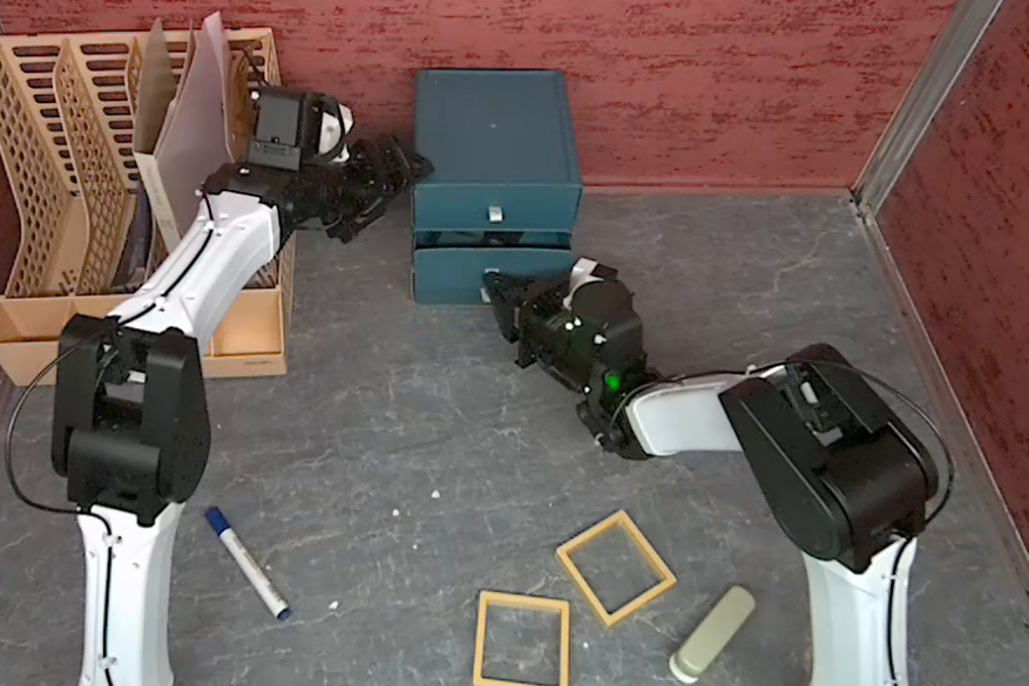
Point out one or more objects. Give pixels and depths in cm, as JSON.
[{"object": "brown printed cardboard sheet", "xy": [158, 72], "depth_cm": 98.6}]
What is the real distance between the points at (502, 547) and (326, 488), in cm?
20.3
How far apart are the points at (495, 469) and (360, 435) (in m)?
0.161
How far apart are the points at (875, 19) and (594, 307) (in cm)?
58.6
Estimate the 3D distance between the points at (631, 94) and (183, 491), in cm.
80.5
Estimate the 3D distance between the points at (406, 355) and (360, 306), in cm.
9.7
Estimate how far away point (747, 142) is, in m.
1.206
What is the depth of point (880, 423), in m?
0.577
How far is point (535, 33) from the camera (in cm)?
106.5
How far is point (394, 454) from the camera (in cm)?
97.2
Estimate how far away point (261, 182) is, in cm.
73.8
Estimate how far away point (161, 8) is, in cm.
103.9
